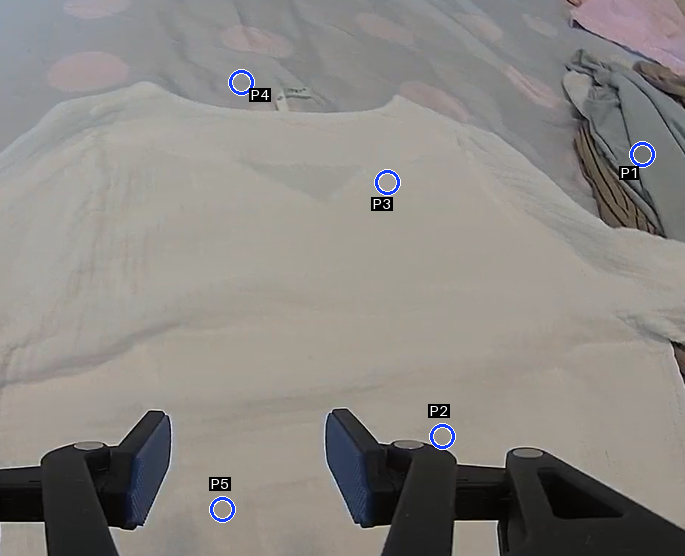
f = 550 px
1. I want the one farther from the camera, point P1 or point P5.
point P1
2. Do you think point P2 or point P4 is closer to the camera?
point P2
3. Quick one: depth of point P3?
425 mm
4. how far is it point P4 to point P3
163 mm
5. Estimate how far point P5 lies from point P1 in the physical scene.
515 mm
